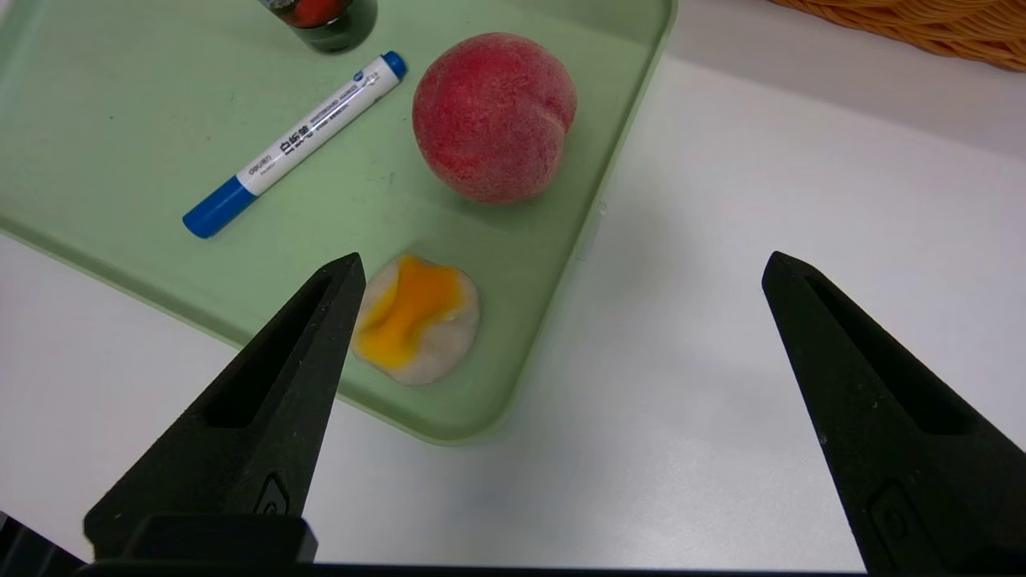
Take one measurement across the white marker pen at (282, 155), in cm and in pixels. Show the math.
Physical size ≈ 14.5 cm
Endpoints: (190, 230), (402, 58)
Size in the image = √((402 - 190)² + (230 - 58)²) = 273 px
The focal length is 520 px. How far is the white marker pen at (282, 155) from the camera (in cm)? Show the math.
Depth = focal length · physical size / size in the image = 520 · 14.5 / 273 = 27.6 cm
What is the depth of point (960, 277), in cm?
23.6
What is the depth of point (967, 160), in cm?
24.2
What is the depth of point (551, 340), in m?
0.257
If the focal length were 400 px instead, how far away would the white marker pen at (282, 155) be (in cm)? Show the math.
Depth = focal length · physical size / size in the image = 400 · 14.5 / 273 = 21.2 cm
